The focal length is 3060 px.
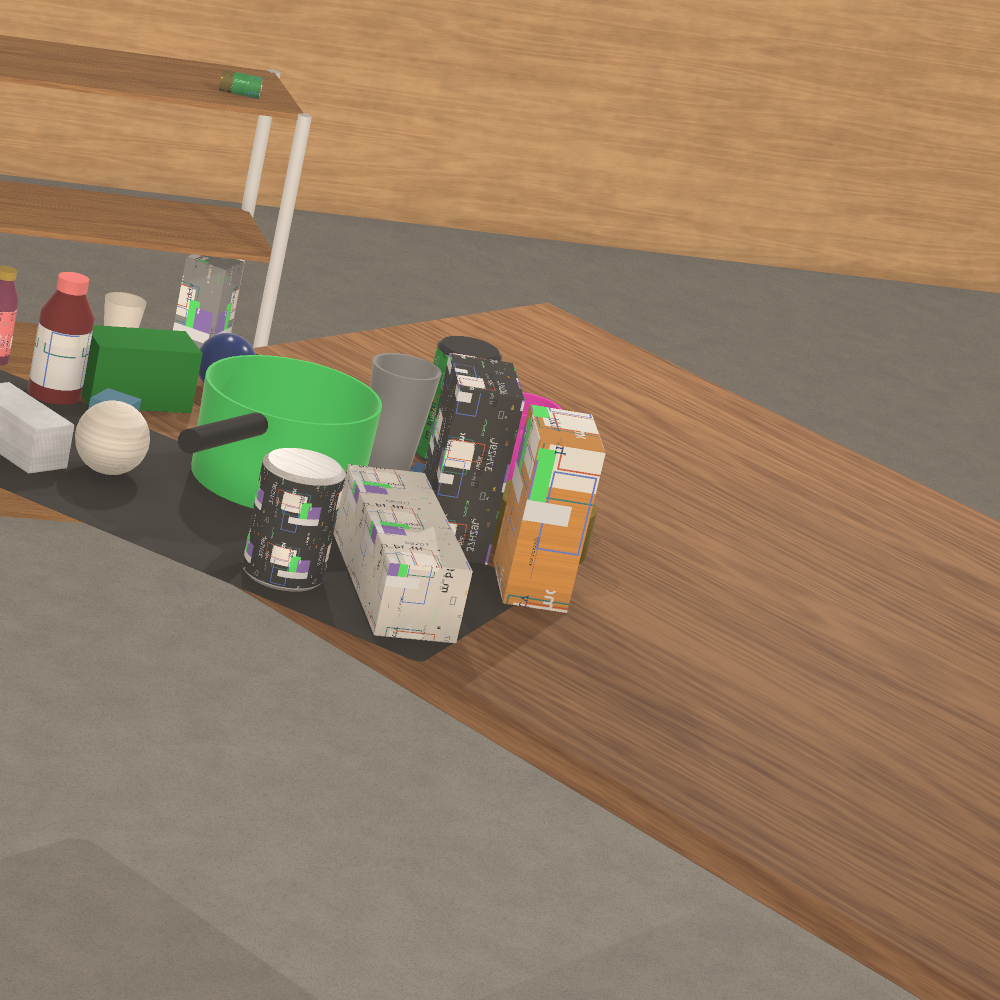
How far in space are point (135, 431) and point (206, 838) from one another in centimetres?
118.7

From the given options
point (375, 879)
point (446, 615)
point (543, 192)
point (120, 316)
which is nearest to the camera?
point (446, 615)

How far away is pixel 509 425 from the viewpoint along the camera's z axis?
2.80 m

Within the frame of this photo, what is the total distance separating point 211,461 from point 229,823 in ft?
3.87

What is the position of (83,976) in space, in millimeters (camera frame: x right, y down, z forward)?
(-483, 553, 3550)

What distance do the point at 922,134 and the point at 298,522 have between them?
172.46 inches

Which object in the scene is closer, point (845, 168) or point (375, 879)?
point (375, 879)

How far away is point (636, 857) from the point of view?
161.91 inches

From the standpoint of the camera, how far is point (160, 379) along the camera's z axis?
3026 millimetres

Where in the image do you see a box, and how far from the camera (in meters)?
[402,554], 2.653 meters

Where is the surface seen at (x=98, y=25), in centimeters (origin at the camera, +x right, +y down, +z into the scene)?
(-81.5, -96.3, 621.3)

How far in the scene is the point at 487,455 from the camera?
2812 mm

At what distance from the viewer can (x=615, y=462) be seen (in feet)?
10.44

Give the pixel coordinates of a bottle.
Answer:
[62, 342]

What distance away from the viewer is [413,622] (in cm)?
266.2

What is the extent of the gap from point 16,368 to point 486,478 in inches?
77.03

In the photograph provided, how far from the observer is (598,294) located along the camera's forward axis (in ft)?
20.98

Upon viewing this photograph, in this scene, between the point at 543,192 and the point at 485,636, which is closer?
the point at 485,636

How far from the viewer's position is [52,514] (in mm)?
4729
